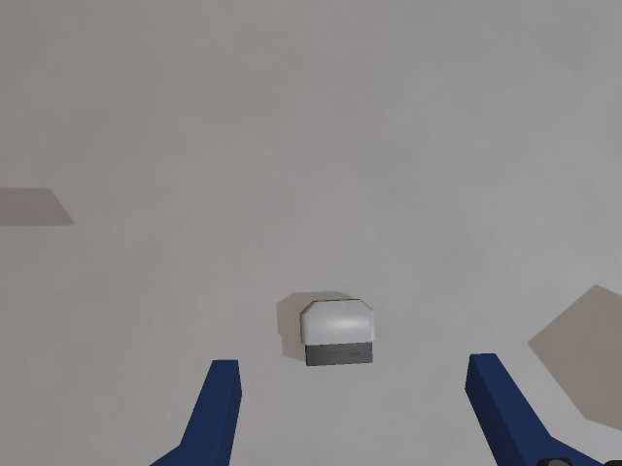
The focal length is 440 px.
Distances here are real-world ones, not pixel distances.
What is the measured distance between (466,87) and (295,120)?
100 mm

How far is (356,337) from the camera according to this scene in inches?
8.92

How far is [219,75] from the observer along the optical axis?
0.790 ft

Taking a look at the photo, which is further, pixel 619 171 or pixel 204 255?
pixel 619 171

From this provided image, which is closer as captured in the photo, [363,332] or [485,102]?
[363,332]

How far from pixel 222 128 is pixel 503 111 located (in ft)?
0.522

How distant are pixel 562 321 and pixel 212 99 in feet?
0.749

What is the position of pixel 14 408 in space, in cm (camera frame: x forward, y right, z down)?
(22.1, -14.8, 8.7)

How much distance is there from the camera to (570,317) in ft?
0.811

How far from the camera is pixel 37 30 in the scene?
0.770 ft

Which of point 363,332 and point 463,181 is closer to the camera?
point 363,332

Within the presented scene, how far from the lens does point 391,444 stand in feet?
0.769

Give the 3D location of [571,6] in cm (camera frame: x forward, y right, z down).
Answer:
(26.0, 15.3, -13.3)

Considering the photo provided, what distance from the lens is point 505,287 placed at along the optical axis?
9.66 inches

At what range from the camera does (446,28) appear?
25.3cm

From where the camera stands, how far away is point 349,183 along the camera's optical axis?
0.242 m

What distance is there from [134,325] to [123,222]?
54 mm
